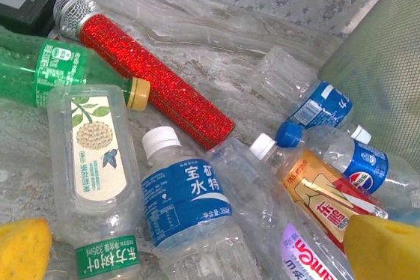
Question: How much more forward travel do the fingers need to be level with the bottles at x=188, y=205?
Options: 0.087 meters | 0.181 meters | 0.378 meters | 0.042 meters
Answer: 0.087 meters

